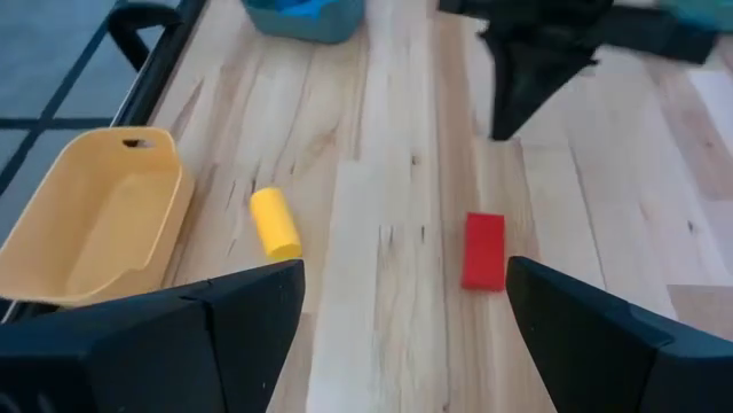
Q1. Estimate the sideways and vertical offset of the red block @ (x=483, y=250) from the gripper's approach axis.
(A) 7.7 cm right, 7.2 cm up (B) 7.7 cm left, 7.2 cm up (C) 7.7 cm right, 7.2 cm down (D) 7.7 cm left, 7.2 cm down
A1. (C)

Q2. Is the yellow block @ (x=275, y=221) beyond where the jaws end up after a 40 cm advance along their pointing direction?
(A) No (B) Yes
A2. (A)

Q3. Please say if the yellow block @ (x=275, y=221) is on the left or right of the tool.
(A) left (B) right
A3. (A)

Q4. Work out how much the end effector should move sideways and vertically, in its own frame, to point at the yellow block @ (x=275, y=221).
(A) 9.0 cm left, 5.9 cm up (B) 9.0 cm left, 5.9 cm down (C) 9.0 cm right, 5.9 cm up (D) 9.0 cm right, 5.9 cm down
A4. (B)

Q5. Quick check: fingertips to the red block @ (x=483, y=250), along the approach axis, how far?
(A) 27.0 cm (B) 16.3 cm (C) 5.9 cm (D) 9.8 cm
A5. (B)

